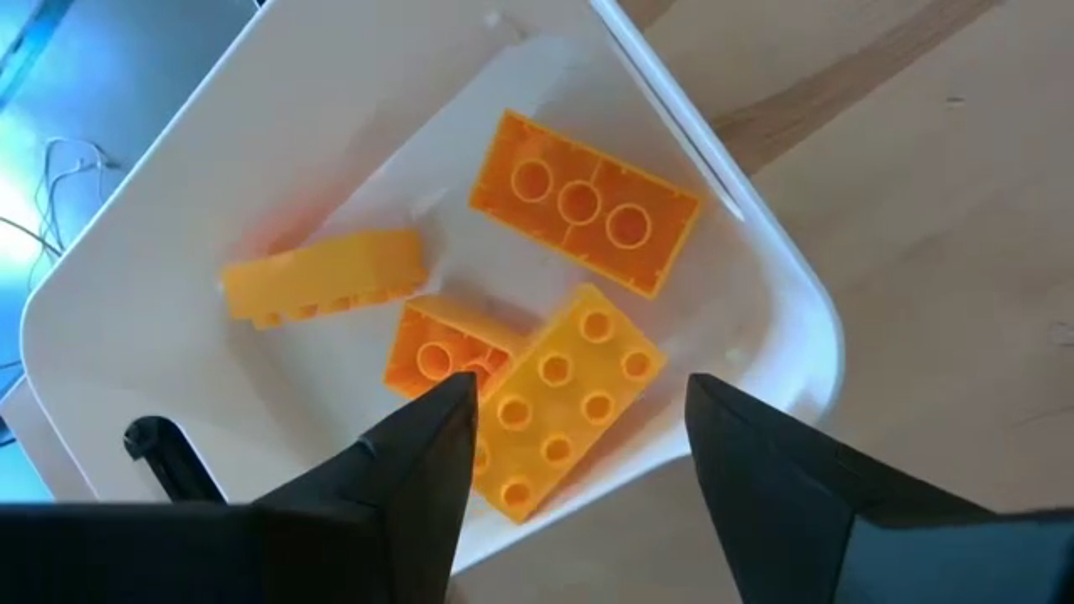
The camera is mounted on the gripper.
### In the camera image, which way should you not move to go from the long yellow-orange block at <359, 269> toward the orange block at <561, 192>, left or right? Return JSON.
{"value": "left"}

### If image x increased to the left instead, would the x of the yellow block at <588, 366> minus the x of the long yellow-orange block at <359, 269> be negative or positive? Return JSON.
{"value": "negative"}

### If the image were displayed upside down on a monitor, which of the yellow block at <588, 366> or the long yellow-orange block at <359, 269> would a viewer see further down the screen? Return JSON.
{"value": "the long yellow-orange block"}

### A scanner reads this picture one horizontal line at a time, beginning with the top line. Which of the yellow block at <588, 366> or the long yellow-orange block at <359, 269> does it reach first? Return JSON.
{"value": "the long yellow-orange block"}

